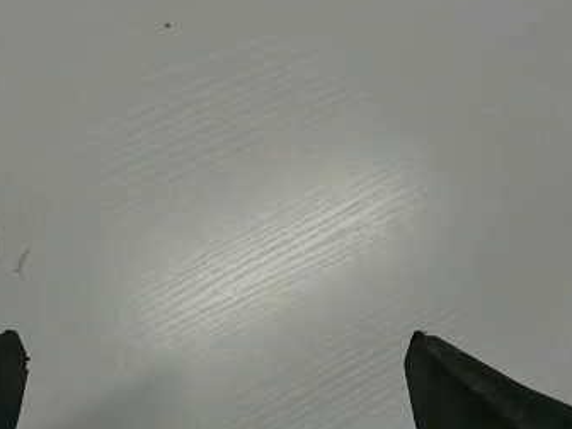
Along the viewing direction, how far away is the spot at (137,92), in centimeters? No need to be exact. 33
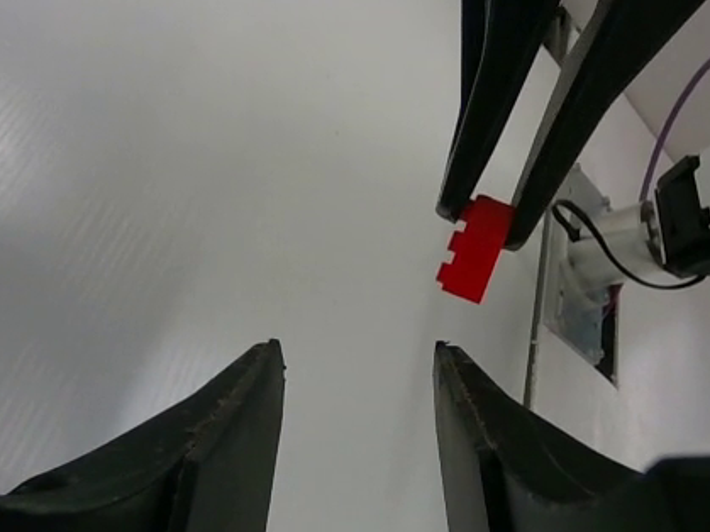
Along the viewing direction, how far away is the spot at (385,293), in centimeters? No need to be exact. 43
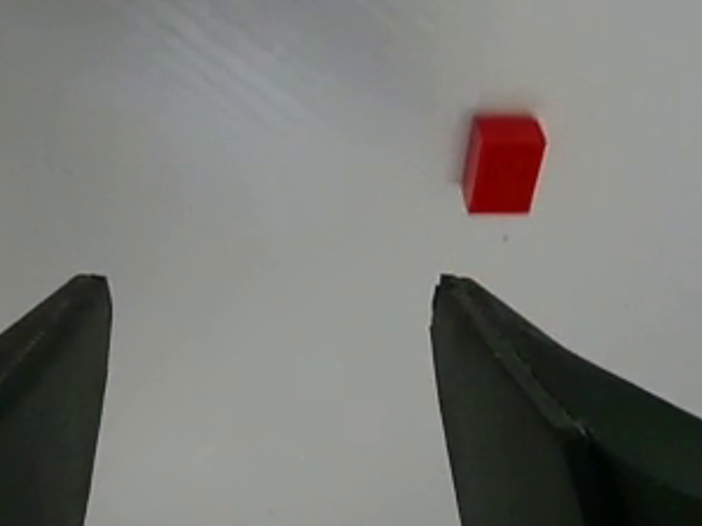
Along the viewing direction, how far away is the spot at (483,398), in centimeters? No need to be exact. 12
